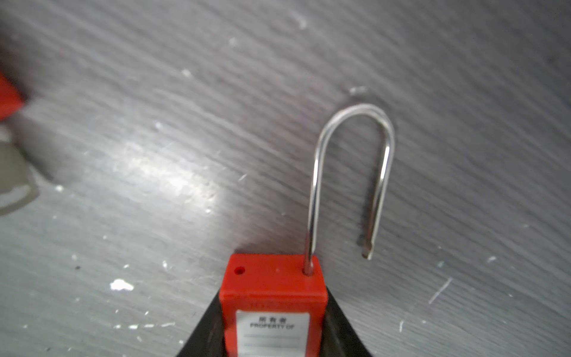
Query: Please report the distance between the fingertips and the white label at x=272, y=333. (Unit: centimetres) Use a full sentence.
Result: The distance separating the white label at x=272, y=333 from the fingertips is 1.9 centimetres.
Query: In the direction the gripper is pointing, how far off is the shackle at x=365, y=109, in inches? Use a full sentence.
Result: The forward distance from the fingertips along the gripper's pointing direction to the shackle at x=365, y=109 is 0.3 inches.
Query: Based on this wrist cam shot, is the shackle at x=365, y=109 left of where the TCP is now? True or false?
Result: false
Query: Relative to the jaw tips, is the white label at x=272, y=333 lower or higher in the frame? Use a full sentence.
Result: The white label at x=272, y=333 is lower in the frame.
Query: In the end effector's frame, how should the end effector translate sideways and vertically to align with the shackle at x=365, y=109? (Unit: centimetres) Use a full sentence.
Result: To center the shackle at x=365, y=109 on the tool axis, the gripper moves 3.2 centimetres right and 7.7 centimetres up.
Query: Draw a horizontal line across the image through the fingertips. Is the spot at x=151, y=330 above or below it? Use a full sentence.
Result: The spot at x=151, y=330 appears below the fingertips in the image.
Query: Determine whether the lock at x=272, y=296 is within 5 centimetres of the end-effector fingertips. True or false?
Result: true
